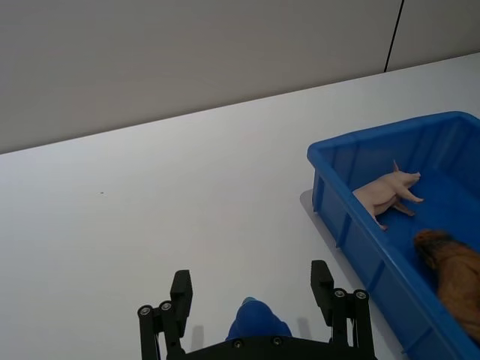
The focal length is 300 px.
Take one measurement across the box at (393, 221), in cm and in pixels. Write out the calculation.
Actual span ~ 17.9 cm
Endpoints: (393, 123), (393, 331)
Span in pixels = 331 - 123 = 208 px
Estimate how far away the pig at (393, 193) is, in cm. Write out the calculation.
Actual span ~ 4.5 cm
Endpoints: (381, 176), (408, 214)
Span in pixels = sqrt((408 - 381)**2 + (214 - 176)**2) = 47 px
Depth = focal length * actual span / span in pixels = 300 * 4.5 / 47 = 28.7 cm
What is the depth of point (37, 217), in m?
0.299
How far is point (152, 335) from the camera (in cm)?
14.4
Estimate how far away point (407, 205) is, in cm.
29.5
